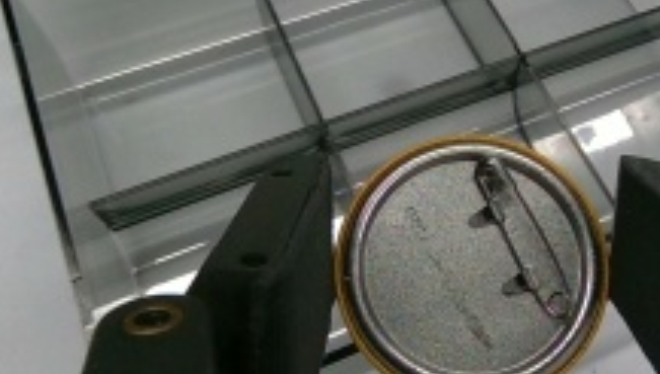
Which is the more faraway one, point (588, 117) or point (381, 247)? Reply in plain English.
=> Between point (588, 117) and point (381, 247), the one lying at greater depth is point (588, 117).
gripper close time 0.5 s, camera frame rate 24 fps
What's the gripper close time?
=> 0.5 s
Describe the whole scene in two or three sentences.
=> A black two-fingered gripper is holding a round metal-backed badge with its pin side facing the camera. Behind it is a clear plastic box split into compartments by dividers. The compartments in view look empty, and the surface around the box is pale.
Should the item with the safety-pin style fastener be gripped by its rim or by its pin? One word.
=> Rim
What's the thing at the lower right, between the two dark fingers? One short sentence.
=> It's a round pin badge seen from the back.
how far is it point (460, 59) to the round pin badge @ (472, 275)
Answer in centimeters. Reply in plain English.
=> From point (460, 59) to the round pin badge @ (472, 275) it is 12.7 cm.
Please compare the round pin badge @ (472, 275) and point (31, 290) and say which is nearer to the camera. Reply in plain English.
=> The round pin badge @ (472, 275) and point (31, 290) differ in depth, and the closer of them is the round pin badge @ (472, 275).
